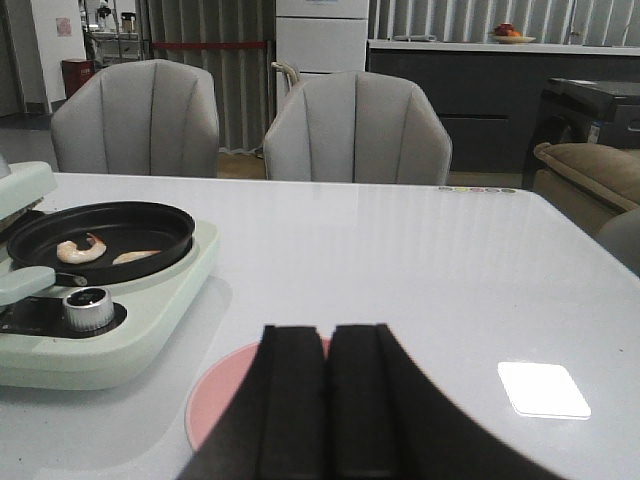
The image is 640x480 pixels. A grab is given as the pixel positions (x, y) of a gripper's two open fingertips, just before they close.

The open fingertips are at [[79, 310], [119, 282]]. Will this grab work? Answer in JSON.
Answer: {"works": false, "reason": "finger_hits_object"}

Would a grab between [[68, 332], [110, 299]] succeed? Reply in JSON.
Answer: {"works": true}

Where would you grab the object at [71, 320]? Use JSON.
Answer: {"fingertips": [[47, 321], [128, 307]]}

